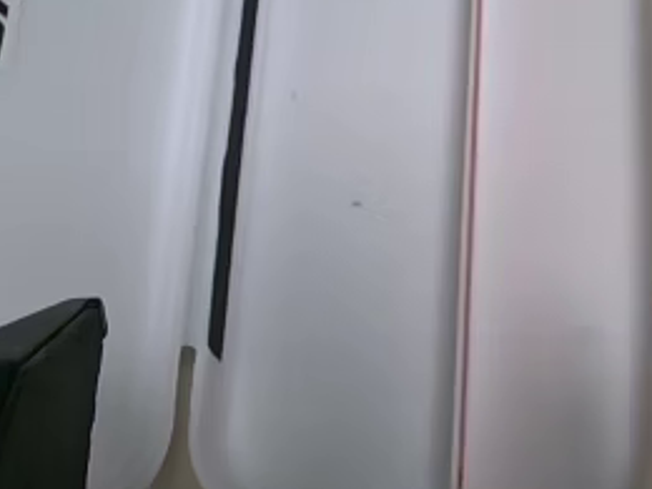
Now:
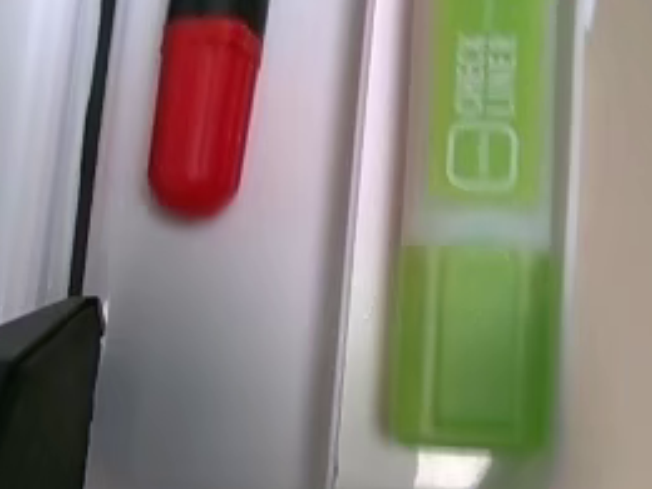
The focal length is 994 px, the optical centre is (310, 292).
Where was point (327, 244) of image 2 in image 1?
[446, 274]
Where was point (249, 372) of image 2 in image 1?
[378, 394]
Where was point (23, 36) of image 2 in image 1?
[170, 108]
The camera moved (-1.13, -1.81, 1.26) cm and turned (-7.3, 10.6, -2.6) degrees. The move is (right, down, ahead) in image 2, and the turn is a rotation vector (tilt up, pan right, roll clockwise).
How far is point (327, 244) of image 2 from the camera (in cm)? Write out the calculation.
In image 1: (446, 274)
Lens distortion: small
With the camera's turn undone = (446, 274) rotated by (7.3, -10.6, 2.6) degrees = (265, 149)
Disparity in y = 149 - 244 = -95 px
Pixels from centre = 149 - 292 = -143 px
Depth = (focal length * move down - pixels from centre * move ahead) / disparity = (994 * (-1.81) - (-143) * 1.26) / (-95) = (-1799.14 - (-180.18)) / (-95) = -1618.96 / (-95) = 17.0 cm
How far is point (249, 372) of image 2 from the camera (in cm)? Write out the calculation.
In image 1: (378, 394)
Lens distortion: small
With the camera's turn undone = (378, 394) rotated by (7.3, -10.6, 2.6) degrees = (192, 266)
Disparity in y = 266 - 372 = -106 px
Pixels from centre = 266 - 292 = -26 px
Depth = (focal length * move down - pixels from centre * move ahead) / disparity = (994 * (-1.81) - (-26) * 1.26) / (-106) = (-1799.14 - (-32.76)) / (-106) = -1766.38 / (-106) = 16.7 cm
